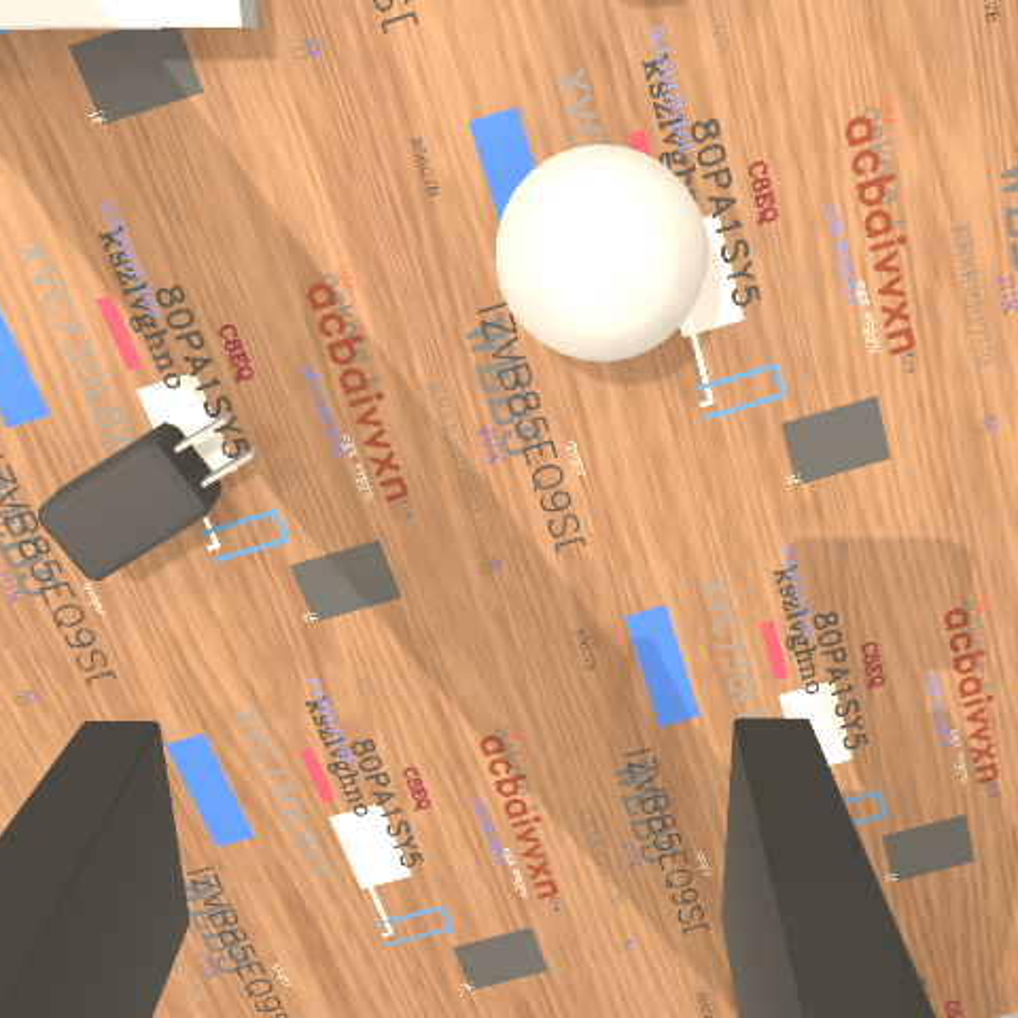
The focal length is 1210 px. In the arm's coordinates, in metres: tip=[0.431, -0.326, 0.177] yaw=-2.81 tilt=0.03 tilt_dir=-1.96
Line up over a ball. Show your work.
Ball: at (601, 253)
Going straight down, the gripper lands at: (507, 299)
Gap right in the picture ≈ 0.024 m
Gap up in the picture ≈ 0.016 m
Picture right, in the arm's axes = (cos(yaw), sin(yaw)) = (cos(-2.81), sin(-2.81)) = (-0.946, -0.326)
Picture up, in the arm's axes = (-sin(yaw), cos(yaw)) = (0.326, -0.946)
Move = gap right × picture right + gap up × picture up = 0.024 × (-0.946, -0.326) + 0.016 × (0.326, -0.946) = (-0.017, -0.023) m
New position = tip + move = (0.431, -0.326) + (-0.017, -0.023) = (0.414, -0.349) m
Length of the move = √((-0.017)² + (-0.023)²) = 0.029 m
Lined up before moving (within 0.02 m)? 0.029 ≥ 0.02, so no
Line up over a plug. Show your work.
Plug: at (134, 499)
Going straight down, the gripper lands at: (507, 299)
Gap right in the picture ≈ -0.109 m
Gap up in the picture ≈ -0.060 m
Picture right, in the arm's axes = (cos(yaw), sin(yaw)) = (cos(-2.81), sin(-2.81)) = (-0.946, -0.326)
Picture up, in the arm's axes = (-sin(yaw), cos(yaw)) = (0.326, -0.946)
Move = gap right × picture right + gap up × picture up = -0.109 × (-0.946, -0.326) + (-0.060) × (0.326, -0.946) = (0.084, 0.092) m
New position = tip + move = (0.431, -0.326) + (0.084, 0.092) = (0.515, -0.234) m
Length of the move = √(0.084² + 0.092²) = 0.125 m
Lined up before moving (within 0.02 m)? 0.125 ≥ 0.02, so no
